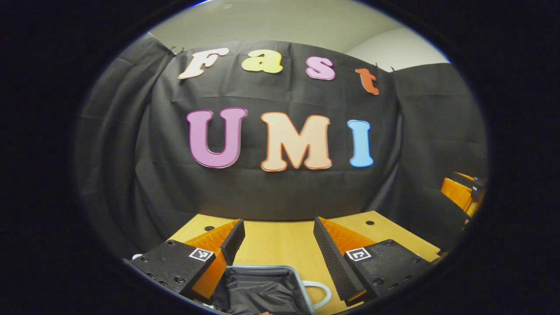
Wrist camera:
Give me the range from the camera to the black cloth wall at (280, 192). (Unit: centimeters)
65.1
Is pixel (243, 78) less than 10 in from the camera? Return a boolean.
False
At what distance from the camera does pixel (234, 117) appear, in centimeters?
56.7
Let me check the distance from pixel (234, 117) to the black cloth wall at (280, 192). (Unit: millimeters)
449
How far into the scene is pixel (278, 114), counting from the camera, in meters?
0.595
